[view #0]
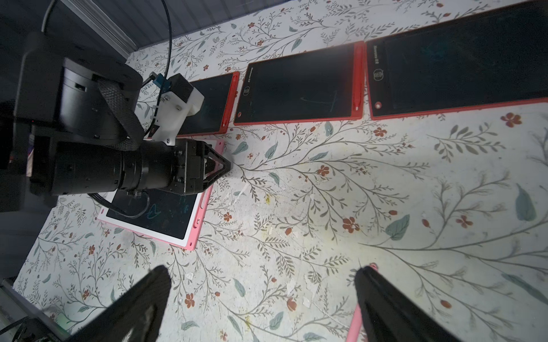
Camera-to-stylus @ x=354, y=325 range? Around 0.203 meters.
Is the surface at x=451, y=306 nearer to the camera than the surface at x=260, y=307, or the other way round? The surface at x=451, y=306.
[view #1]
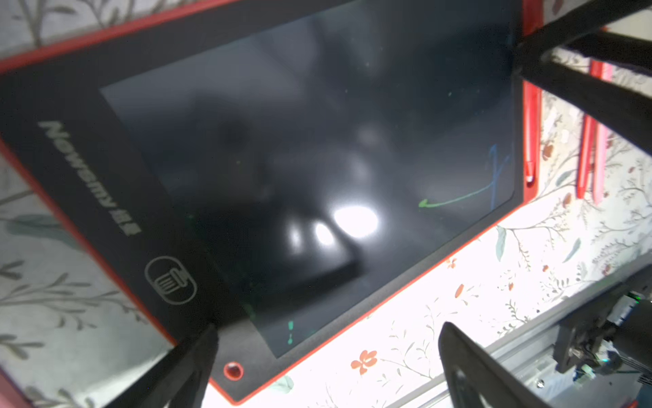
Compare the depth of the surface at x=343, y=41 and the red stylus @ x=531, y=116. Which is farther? The red stylus @ x=531, y=116.
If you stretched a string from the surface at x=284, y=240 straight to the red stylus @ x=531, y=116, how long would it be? Around 0.162 meters.
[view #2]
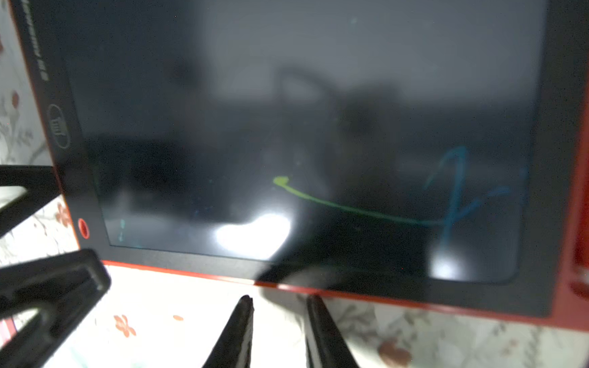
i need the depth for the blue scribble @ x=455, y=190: Around 0.068 meters.
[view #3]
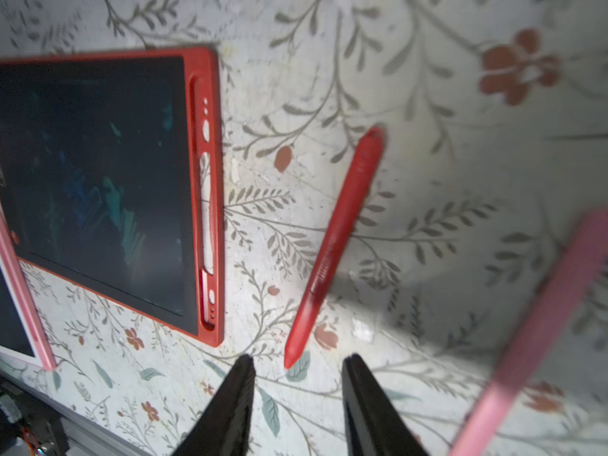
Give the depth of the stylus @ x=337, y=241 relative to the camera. Around 0.105 meters.
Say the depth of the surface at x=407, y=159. Around 0.090 meters.
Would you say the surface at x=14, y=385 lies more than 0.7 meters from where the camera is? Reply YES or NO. NO.
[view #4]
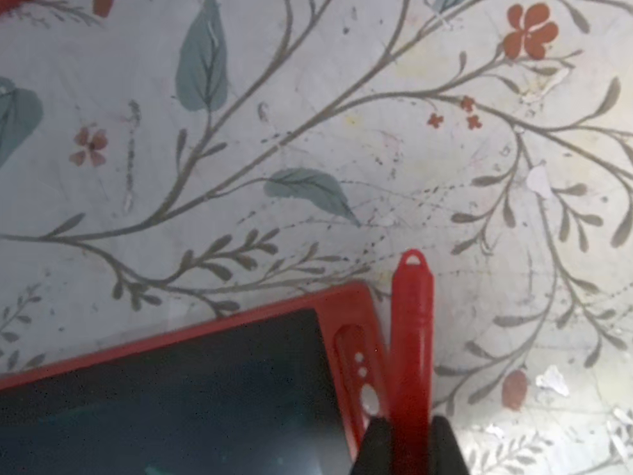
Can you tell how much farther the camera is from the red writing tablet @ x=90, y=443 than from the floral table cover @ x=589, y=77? Around 0.034 meters.
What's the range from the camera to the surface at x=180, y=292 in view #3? Around 0.149 meters.
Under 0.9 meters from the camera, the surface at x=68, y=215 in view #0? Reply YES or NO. YES.
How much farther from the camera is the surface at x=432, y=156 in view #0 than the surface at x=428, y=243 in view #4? 0.115 meters.
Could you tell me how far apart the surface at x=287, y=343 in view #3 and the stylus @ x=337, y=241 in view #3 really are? Around 0.058 meters.
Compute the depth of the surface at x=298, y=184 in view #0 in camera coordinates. Around 0.282 meters.
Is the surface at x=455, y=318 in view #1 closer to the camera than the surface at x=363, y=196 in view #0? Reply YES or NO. YES.
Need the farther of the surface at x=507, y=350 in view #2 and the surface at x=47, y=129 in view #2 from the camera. The surface at x=47, y=129 in view #2.
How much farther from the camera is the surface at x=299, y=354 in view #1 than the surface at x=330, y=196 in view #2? 0.040 meters.
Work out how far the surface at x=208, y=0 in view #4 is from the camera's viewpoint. Around 0.120 meters.
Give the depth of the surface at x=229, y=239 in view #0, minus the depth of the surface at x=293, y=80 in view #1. 0.207 meters.
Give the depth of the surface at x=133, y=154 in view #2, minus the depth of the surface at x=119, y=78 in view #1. 0.026 meters.
